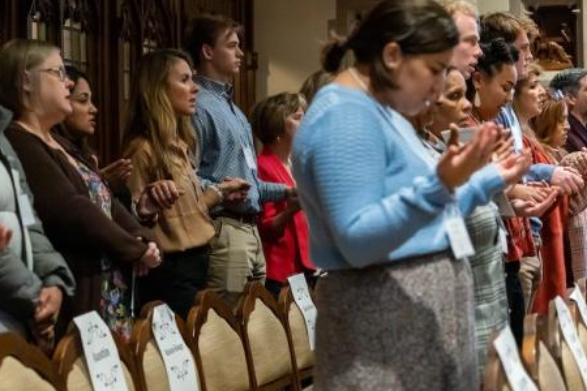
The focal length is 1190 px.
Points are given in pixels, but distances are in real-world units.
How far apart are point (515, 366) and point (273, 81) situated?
21.0ft

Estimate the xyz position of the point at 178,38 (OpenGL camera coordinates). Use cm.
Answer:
(-64, 87, -656)

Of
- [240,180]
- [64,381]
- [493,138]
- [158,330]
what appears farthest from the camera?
[240,180]

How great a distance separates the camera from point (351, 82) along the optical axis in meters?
1.99

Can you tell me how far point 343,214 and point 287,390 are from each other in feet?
7.36

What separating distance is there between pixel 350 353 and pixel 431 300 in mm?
156

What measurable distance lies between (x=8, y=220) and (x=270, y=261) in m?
2.05

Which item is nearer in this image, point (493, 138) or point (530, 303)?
point (493, 138)

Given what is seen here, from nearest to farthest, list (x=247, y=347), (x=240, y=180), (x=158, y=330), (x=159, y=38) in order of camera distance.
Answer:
(x=158, y=330) < (x=247, y=347) < (x=240, y=180) < (x=159, y=38)

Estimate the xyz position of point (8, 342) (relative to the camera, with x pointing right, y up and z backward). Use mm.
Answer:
(-519, -267, -2168)

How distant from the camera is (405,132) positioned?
2.01 m

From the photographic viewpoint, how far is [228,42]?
177 inches

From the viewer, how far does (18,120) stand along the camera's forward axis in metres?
3.09

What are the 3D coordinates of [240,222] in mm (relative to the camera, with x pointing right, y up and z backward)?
(-188, -95, -4235)

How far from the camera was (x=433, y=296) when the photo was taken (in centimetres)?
192

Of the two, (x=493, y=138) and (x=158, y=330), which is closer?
(x=493, y=138)

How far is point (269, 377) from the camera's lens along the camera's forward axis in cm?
351

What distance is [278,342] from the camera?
3600 mm

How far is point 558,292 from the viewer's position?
434 cm

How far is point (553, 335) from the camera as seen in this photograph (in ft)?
8.61

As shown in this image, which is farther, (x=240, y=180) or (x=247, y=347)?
(x=240, y=180)

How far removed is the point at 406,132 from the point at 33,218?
1139 mm

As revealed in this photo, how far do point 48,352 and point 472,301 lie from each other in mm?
1213
